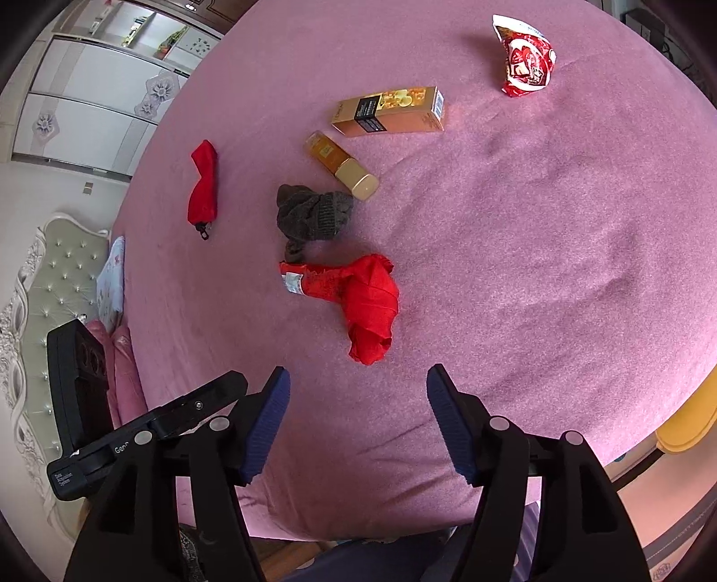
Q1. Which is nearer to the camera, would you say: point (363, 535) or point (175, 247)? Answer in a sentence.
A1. The nearer one is point (363, 535).

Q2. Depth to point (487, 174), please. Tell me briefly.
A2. About 21 cm.

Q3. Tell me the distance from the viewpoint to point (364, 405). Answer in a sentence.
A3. Its depth is about 26 cm.

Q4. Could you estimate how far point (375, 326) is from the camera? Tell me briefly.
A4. Maybe 23 cm.

